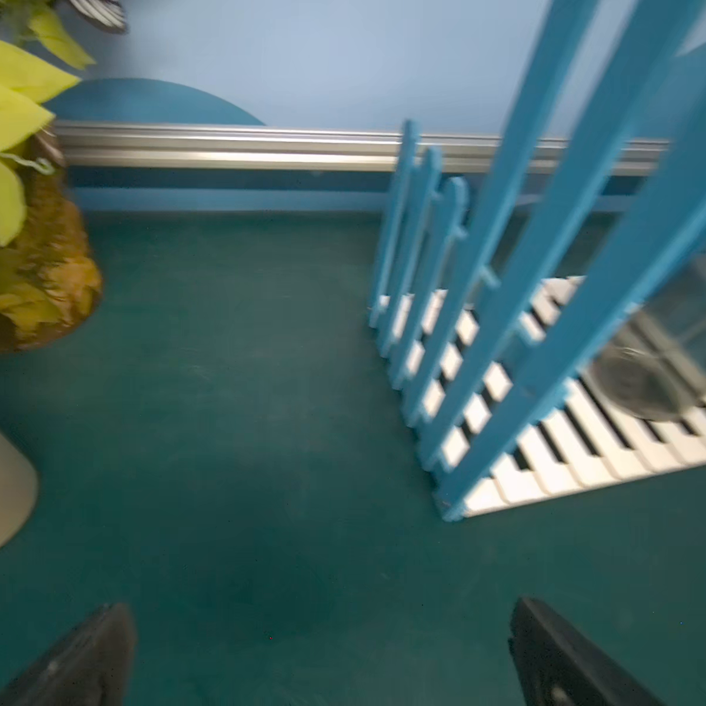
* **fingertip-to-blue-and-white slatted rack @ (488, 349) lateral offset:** Right: 82 mm.
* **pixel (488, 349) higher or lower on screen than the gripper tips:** Higher.
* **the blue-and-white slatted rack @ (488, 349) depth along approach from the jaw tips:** 119 mm.
